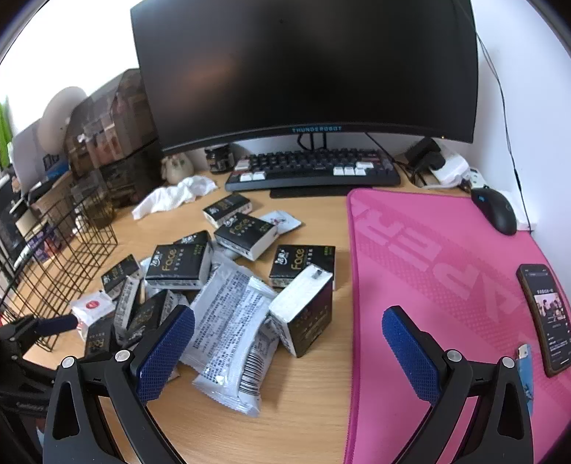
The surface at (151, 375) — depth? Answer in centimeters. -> approx. 5.8 cm
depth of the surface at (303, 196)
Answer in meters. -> approx. 0.361 m
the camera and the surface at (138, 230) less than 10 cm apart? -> no
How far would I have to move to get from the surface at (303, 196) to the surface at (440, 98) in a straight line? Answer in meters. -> approx. 0.283 m
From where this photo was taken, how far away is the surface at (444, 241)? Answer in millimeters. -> approx. 238 mm
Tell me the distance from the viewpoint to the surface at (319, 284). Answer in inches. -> approx. 5.8 in
